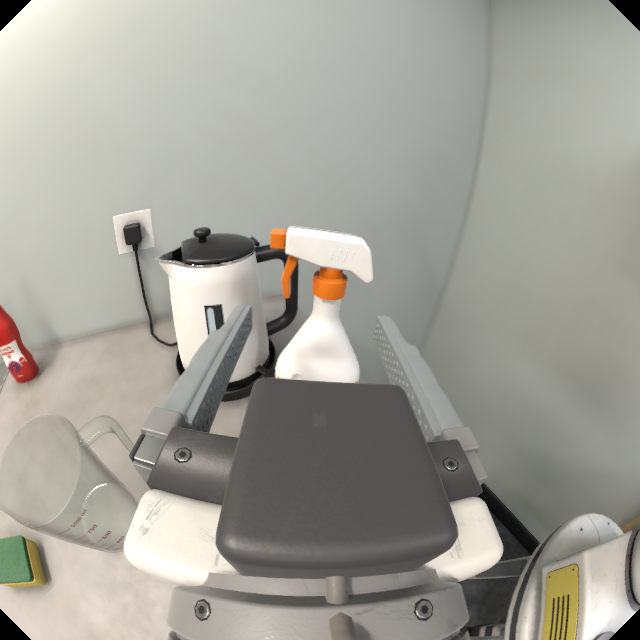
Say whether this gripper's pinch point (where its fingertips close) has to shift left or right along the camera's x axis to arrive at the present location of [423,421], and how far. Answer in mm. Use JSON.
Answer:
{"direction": "right", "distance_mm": 43}

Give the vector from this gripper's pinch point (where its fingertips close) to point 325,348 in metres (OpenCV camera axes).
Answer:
(0.010, 0.029, 0.104)

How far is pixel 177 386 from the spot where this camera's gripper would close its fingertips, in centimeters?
10.0

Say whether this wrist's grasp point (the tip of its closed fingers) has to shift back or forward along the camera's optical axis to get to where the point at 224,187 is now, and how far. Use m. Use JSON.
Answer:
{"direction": "forward", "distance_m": 0.285}

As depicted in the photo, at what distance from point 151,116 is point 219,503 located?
0.559 meters

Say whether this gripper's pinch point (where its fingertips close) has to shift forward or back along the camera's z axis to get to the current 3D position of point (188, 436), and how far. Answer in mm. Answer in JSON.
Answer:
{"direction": "back", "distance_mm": 113}

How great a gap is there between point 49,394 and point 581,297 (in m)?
1.407

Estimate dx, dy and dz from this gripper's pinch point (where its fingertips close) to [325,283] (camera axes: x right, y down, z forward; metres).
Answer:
(0.009, -0.035, 0.067)

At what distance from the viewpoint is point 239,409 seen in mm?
365

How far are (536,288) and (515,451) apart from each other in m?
0.707

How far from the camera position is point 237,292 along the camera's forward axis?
0.315 metres

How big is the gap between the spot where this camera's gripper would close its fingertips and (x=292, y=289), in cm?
25.7

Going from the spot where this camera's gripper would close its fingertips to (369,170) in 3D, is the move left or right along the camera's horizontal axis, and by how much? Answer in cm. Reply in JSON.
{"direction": "right", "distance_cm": 13.2}

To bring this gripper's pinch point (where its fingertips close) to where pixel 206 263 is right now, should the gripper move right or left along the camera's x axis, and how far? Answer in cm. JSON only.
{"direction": "left", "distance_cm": 12.8}

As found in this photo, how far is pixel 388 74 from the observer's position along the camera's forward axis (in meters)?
0.436

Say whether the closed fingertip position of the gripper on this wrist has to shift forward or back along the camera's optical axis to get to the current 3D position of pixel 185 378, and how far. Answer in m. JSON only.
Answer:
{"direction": "back", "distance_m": 0.079}

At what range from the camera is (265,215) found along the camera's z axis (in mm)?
533

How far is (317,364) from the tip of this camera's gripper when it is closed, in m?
0.124

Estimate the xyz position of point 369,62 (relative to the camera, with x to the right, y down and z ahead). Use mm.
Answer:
(120, -625, 400)

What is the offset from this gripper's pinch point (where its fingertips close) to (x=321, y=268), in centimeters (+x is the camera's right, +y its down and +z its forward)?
(0.5, -4.9, 7.0)
